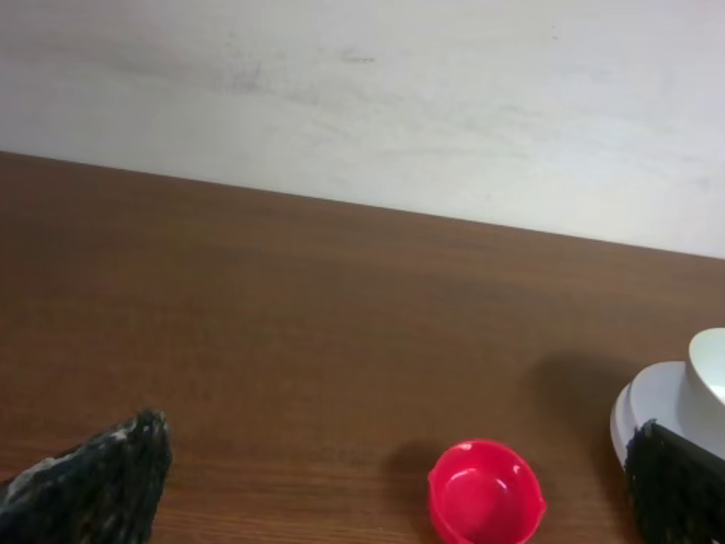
Input: Could you tell me how far apart pixel <529, 414> and pixel <305, 244> really are?
A: 0.147 m
B: 0.276 m
Output: B
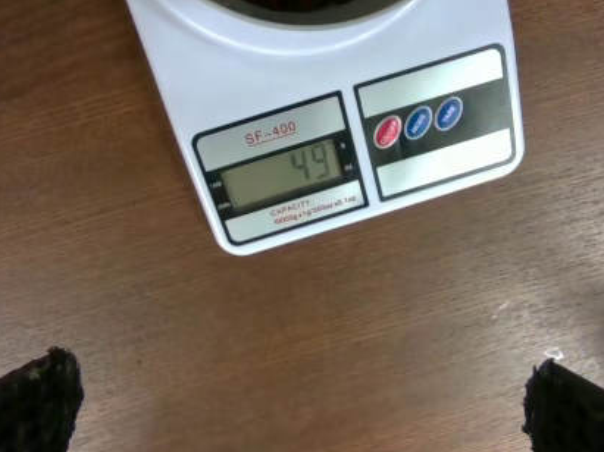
Input: Could you tell me how far apart pixel <409, 71> and pixel <243, 388> really are?
A: 0.186 m
B: 0.124 m
C: 0.083 m
Output: A
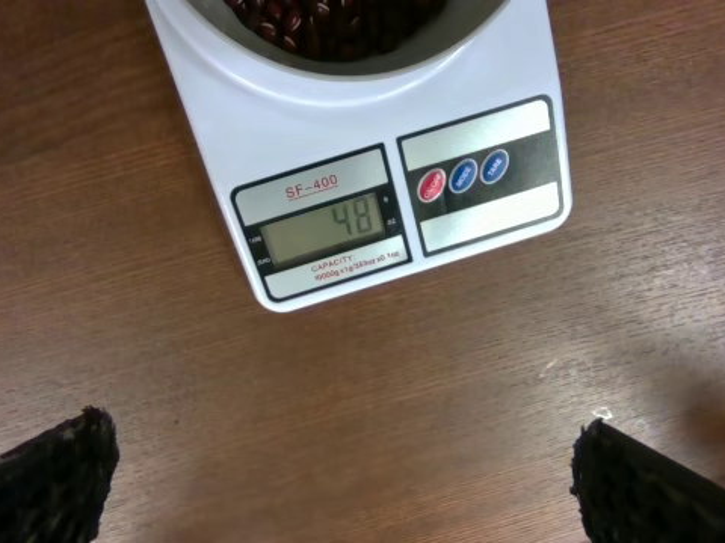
Input: Could you tell me how far apart pixel <378, 266> and pixel <381, 521> really are?
A: 0.072 m
B: 0.034 m
C: 0.016 m
D: 0.155 m
Output: D
